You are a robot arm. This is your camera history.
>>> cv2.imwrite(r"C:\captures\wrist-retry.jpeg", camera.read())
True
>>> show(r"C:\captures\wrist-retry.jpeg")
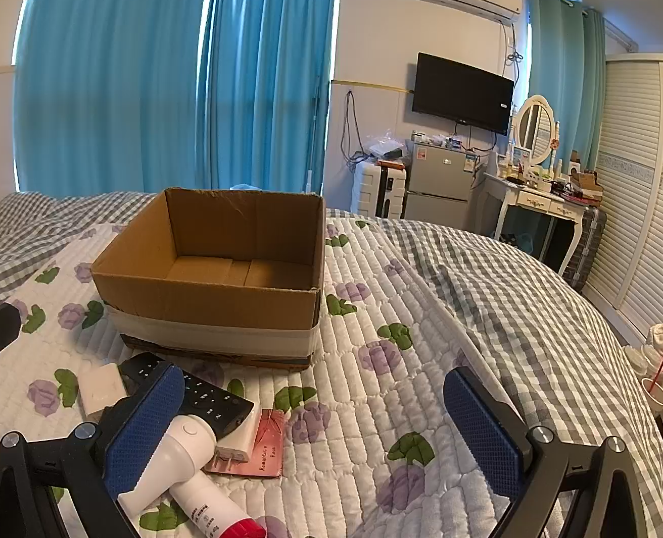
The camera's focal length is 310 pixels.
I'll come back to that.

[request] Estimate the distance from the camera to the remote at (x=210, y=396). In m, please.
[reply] 0.230 m.
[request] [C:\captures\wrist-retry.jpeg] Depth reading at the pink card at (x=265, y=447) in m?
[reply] 0.228 m.
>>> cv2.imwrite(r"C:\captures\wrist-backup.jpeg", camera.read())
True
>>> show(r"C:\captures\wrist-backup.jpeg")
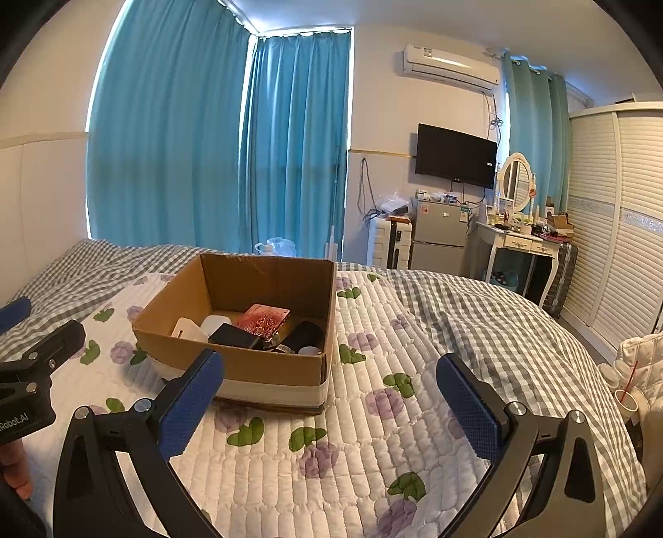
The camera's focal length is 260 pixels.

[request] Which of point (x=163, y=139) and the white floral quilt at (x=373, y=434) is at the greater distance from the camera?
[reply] Point (x=163, y=139).
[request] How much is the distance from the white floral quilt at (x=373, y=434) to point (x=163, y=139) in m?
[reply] 1.571 m.
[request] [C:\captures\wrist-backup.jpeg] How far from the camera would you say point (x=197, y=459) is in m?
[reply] 0.190 m.
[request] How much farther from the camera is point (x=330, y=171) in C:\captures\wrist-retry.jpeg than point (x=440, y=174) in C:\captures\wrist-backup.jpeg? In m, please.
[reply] 0.312 m.
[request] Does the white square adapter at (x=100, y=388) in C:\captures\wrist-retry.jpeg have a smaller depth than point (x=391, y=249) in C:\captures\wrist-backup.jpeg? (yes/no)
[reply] Yes.
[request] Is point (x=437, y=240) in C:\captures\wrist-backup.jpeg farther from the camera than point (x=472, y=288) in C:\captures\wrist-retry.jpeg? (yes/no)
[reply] Yes.
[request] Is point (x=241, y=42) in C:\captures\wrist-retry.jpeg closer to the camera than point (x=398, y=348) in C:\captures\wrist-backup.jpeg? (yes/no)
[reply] No.
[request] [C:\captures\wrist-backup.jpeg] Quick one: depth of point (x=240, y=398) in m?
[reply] 0.248 m.
